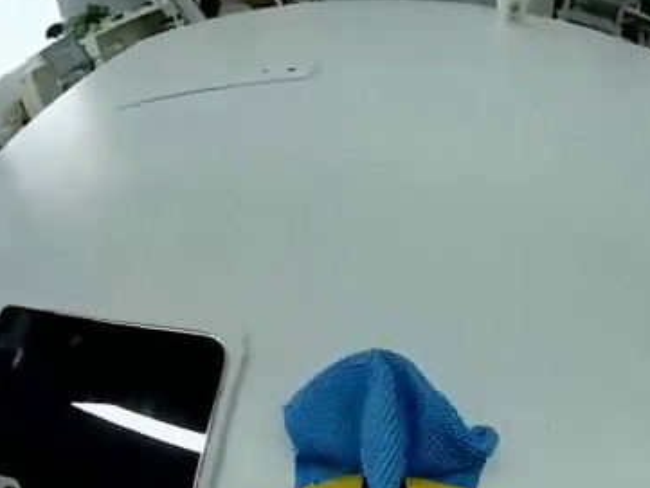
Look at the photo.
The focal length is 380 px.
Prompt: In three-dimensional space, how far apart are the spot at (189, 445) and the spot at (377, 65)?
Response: 429 mm

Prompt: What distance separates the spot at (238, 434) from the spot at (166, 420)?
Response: 34 mm

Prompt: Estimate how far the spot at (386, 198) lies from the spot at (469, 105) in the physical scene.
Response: 169 mm

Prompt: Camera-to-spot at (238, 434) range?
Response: 140 mm

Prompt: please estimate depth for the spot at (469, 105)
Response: 325 mm

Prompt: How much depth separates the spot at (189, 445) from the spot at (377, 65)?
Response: 287 mm

